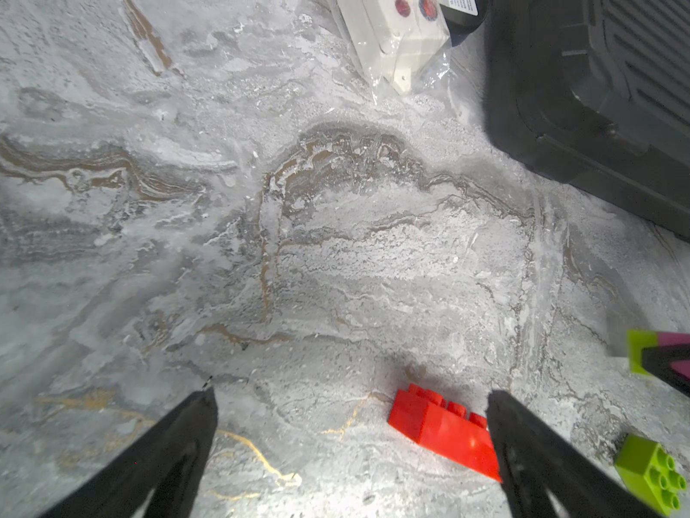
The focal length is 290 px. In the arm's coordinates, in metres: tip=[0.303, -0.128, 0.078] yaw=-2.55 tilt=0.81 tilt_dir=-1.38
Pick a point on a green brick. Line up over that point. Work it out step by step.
Green brick: at (643, 465)
Where the gripper would land: (304, 377)
Offset right in the picture ≈ 0.250 m
Offset up in the picture ≈ -0.068 m
Picture right, in the arm's axes = (cos(yaw), sin(yaw)) = (cos(-2.55), sin(-2.55)) = (-0.830, -0.558)
Picture up, in the arm's axes = (-sin(yaw), cos(yaw)) = (0.558, -0.830)
Move = offset right · picture right + offset up · picture up = 0.250 · (-0.830, -0.558) + (-0.068) · (0.558, -0.830) = (-0.245, -0.083) m
Target = tip + move = (0.303, -0.128) + (-0.245, -0.083) = (0.058, -0.211) m
Distance to move = √((-0.245)² + (-0.083)²) = 0.259 m
Lined up already (within 0.02 m)? 0.259 ≥ 0.02, so no
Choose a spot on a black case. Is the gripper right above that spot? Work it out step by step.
Black case: at (612, 112)
Where the gripper would land: (304, 377)
Offset right in the picture ≈ 0.180 m
Offset up in the picture ≈ 0.150 m
Picture right, in the arm's axes = (cos(yaw), sin(yaw)) = (cos(-2.55), sin(-2.55)) = (-0.830, -0.558)
Picture up, in the arm's axes = (-sin(yaw), cos(yaw)) = (0.558, -0.830)
Move = offset right · picture right + offset up · picture up = 0.180 · (-0.830, -0.558) + 0.150 · (0.558, -0.830) = (-0.066, -0.225) m
Target = tip + move = (0.303, -0.128) + (-0.066, -0.225) = (0.237, -0.353) m
Distance to move = √((-0.066)² + (-0.225)²) = 0.234 m
Lined up (within 0.02 m)? 0.234 ≥ 0.02, so no
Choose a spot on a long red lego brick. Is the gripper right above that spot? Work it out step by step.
Long red lego brick: at (433, 421)
Where the gripper would land: (304, 377)
Offset right in the picture ≈ 0.059 m
Offset up in the picture ≈ -0.019 m
Picture right, in the arm's axes = (cos(yaw), sin(yaw)) = (cos(-2.55), sin(-2.55)) = (-0.830, -0.558)
Picture up, in the arm's axes = (-sin(yaw), cos(yaw)) = (0.558, -0.830)
Move = offset right · picture right + offset up · picture up = 0.059 · (-0.830, -0.558) + (-0.019) · (0.558, -0.830) = (-0.060, -0.017) m
Target = tip + move = (0.303, -0.128) + (-0.060, -0.017) = (0.243, -0.145) m
Distance to move = √((-0.060)² + (-0.017)²) = 0.062 m
Lined up (within 0.02 m)? 0.062 ≥ 0.02, so no
